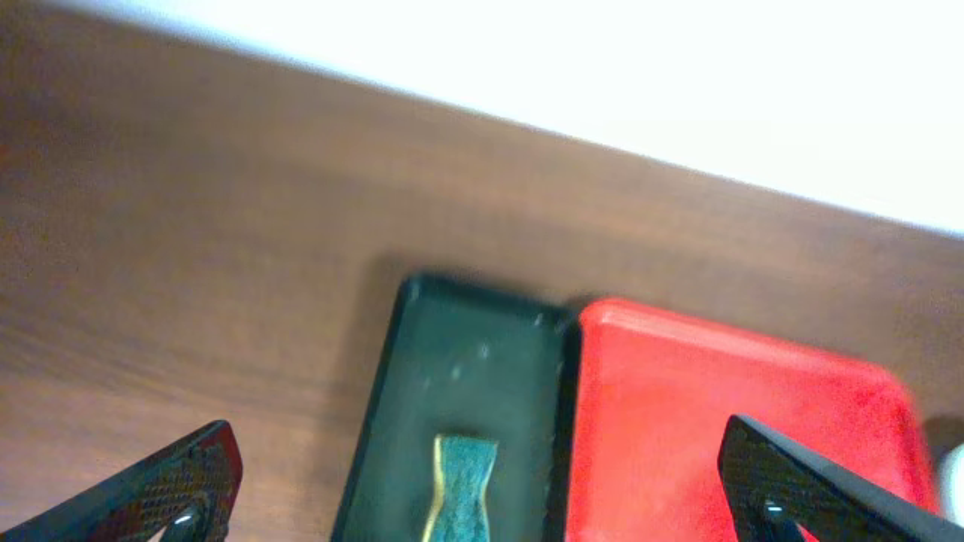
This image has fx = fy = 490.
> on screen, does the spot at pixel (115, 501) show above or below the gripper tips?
below
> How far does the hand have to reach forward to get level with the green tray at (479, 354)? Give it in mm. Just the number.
337
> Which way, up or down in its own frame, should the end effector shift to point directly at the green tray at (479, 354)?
down
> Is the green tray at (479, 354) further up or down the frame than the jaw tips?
up
